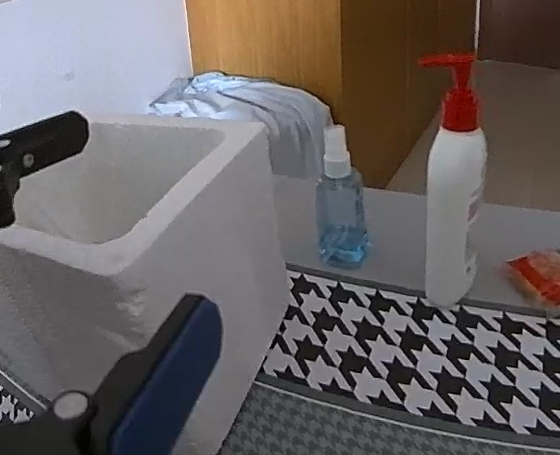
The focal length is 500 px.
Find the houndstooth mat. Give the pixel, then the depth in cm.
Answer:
(497, 362), 32.6 cm

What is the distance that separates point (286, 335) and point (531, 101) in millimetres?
2829

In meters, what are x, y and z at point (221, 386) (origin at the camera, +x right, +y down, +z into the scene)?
(-0.040, 0.100, 0.304)

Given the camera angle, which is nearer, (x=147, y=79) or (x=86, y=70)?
(x=86, y=70)

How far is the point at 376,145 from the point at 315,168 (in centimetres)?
46.1

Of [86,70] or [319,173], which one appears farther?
[319,173]

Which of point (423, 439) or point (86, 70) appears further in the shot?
point (86, 70)

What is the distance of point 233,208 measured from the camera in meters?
0.300

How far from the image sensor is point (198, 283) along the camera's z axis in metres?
0.271

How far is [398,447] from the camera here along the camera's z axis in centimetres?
28.9

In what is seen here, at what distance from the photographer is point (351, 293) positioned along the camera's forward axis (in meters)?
0.419

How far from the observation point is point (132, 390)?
86 millimetres

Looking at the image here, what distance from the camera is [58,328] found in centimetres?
25.7

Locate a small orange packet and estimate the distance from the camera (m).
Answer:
(556, 273), 0.358 m

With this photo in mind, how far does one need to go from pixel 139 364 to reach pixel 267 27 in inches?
60.02

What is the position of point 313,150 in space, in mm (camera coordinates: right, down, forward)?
(97, -224, 1445)

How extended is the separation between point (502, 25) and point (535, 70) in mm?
427

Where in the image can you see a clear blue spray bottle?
[341,208]

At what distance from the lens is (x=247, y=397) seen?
1.125 feet

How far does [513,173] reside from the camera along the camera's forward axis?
197.7cm
